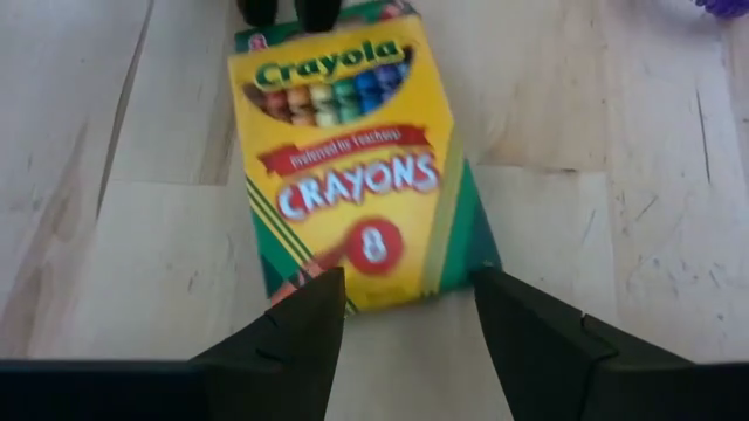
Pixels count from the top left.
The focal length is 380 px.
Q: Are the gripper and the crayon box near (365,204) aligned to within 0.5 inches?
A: No
